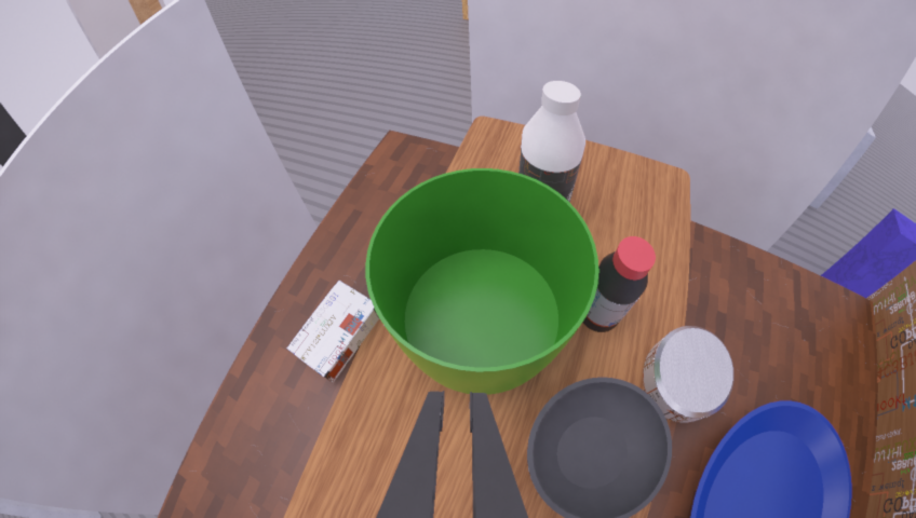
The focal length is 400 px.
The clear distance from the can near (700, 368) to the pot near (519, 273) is 8.1 centimeters.
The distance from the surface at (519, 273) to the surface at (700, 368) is 19.4 centimeters.
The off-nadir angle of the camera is 31°.
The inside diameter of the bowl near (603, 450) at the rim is 11.2 centimeters.
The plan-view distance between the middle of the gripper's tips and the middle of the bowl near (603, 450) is 10.7 centimeters.
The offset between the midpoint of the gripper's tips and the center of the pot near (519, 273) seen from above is 11.0 centimeters.
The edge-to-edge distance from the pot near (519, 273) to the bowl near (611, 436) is 2.2 centimeters.
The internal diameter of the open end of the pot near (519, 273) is 15.7 centimeters.
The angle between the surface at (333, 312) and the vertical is 90°.
